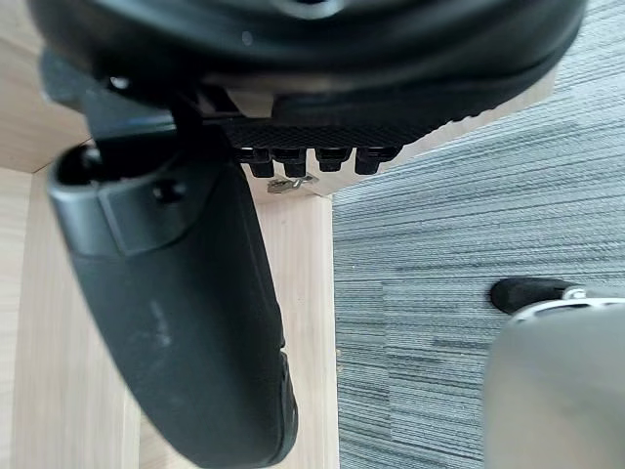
Camera-to-surface at (437, 242) range? Answer in millimeters. Number only.
607
I'd like the distance from the camera to the surface at (272, 388). Answer in millimeters. Number only.
69
Of the two, the surface at (416, 327) and the surface at (197, 439), which is closest to the camera?
surface at (197, 439)
What's the z-distance of the surface at (103, 320) from the camera? Answer in millimeters. Number only.
49
How far off is the surface at (114, 298) from whoever took this picture? Answer in millimeters. Number only.
47
Give the depth of the surface at (439, 430) relative to the camera. Answer in millimeters. Number only.
565
